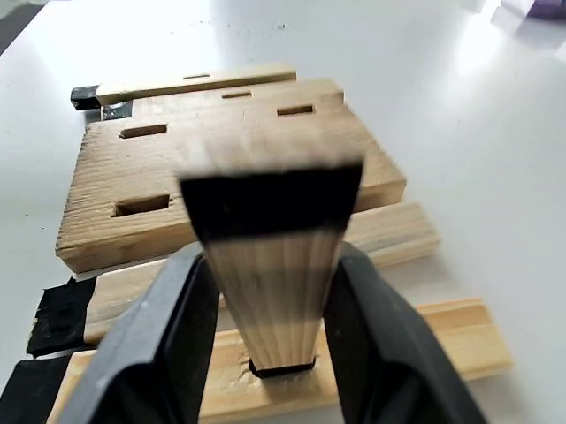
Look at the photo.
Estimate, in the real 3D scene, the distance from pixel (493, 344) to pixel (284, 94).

About 24.7 cm.

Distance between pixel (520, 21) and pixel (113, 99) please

Close to 66.2 cm.

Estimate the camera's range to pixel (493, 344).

About 12.9 cm.

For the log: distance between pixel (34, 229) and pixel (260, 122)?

I get 18.8 cm.

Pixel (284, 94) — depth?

It's roughly 26.1 cm from the lens.

